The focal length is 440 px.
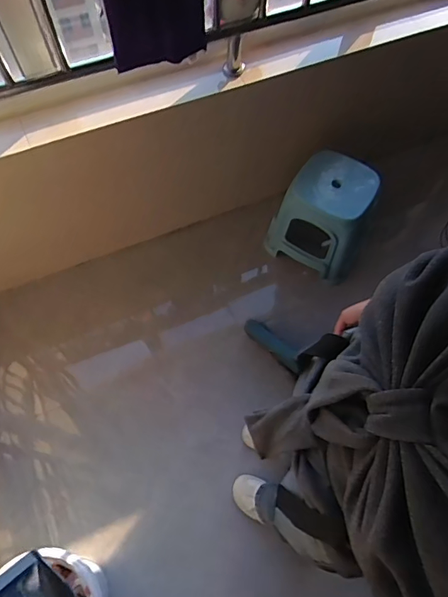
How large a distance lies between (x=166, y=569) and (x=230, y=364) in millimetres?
602

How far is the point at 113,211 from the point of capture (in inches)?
58.35

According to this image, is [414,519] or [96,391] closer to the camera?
[414,519]

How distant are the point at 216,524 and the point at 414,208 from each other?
1.66m

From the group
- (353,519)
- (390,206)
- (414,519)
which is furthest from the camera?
(390,206)

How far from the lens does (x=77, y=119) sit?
116.1cm

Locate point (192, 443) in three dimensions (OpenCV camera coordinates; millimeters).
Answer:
(-98, 448, 1371)

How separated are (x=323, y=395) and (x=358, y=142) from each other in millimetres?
1479

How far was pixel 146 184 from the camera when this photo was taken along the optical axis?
1425mm

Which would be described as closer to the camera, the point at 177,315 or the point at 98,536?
the point at 98,536

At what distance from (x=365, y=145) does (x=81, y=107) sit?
3.400ft

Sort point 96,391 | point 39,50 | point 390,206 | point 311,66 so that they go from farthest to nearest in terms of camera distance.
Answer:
point 96,391
point 390,206
point 311,66
point 39,50

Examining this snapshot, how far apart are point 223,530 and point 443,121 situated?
159.8cm

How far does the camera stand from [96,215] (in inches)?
58.24

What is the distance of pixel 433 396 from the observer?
273mm

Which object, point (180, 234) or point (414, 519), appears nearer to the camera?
point (414, 519)

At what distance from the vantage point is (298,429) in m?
0.49

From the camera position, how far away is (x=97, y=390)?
231.3cm

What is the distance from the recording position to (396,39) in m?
1.23

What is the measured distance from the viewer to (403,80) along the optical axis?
137.7 centimetres

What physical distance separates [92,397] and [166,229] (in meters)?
1.12

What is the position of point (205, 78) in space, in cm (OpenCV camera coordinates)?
(-5.1, -59.9, 120.5)

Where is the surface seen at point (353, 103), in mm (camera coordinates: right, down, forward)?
(416, -627, 1416)
